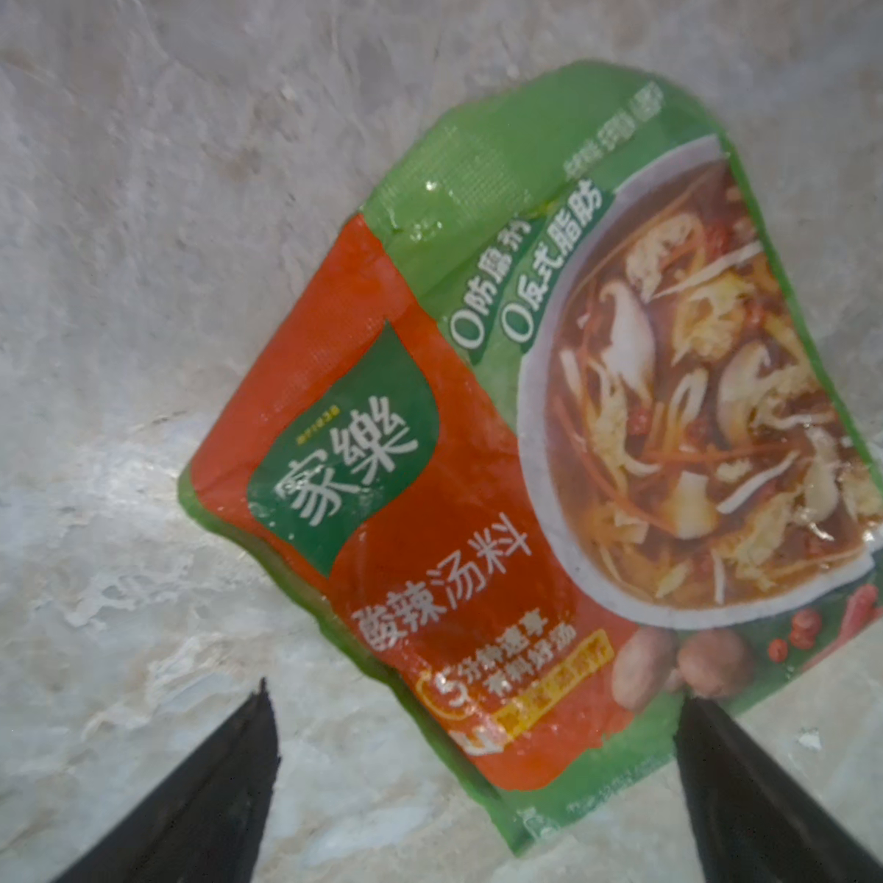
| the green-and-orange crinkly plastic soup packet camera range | 0.100 metres |
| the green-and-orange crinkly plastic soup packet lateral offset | Right by 0.012 metres |
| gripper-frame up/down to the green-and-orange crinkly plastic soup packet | Up by 0.040 metres |
